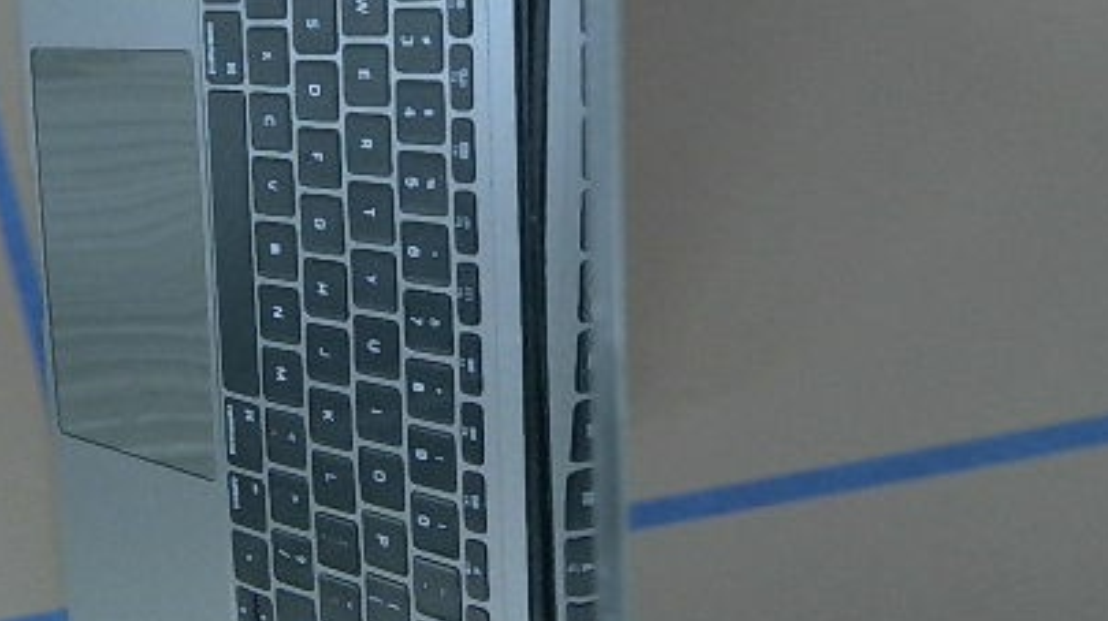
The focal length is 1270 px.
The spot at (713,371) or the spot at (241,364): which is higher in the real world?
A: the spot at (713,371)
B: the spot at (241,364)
B
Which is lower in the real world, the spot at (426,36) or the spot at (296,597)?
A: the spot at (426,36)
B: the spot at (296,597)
B
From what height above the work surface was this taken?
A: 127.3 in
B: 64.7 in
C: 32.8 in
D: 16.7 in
D
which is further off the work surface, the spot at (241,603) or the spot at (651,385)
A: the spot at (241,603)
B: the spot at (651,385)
A
